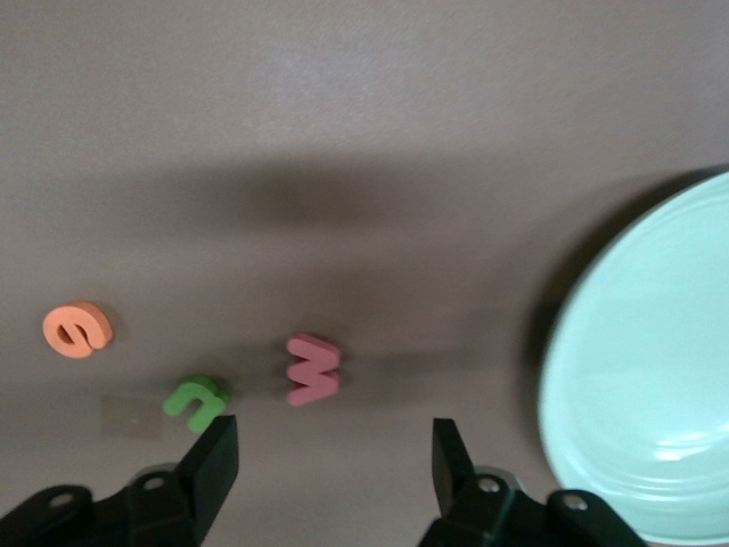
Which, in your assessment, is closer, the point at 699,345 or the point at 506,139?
the point at 506,139

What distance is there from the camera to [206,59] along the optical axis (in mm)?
177

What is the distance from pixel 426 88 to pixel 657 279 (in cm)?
14.2

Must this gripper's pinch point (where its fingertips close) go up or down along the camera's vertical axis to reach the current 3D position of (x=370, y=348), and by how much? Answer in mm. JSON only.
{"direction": "up", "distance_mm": 24}

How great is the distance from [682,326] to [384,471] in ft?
0.558

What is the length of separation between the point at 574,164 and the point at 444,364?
0.111 m

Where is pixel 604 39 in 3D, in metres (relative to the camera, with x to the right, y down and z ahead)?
(0.099, -0.098, 0.182)

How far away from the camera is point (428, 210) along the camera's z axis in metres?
0.199

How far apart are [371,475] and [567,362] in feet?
0.390

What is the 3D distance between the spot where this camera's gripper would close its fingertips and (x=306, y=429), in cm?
7.2

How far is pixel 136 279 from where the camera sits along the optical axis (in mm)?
202

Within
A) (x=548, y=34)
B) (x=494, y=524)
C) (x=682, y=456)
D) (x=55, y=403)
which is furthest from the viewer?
(x=682, y=456)

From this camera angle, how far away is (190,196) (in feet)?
0.630

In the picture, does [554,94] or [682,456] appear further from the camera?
[682,456]

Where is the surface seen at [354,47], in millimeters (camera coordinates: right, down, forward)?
(-5, -93, 178)

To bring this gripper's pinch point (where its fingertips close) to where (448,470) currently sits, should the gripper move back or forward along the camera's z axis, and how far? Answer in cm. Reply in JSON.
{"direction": "back", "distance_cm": 4.2}

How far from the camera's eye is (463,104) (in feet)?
0.613

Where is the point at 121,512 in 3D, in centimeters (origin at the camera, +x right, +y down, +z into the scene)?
(-6.0, 5.8, 10.7)

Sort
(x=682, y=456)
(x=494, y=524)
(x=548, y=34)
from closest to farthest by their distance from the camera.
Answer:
1. (x=494, y=524)
2. (x=548, y=34)
3. (x=682, y=456)

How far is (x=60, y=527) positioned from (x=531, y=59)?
21.7 centimetres

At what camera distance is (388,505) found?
0.246 meters

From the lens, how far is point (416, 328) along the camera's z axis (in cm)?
21.6

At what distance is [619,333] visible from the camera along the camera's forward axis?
0.216m

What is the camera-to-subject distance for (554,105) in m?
0.189

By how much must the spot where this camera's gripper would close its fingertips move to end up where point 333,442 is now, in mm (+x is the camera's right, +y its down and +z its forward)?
(-7, 29, 69)

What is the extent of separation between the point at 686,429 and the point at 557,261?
0.124m
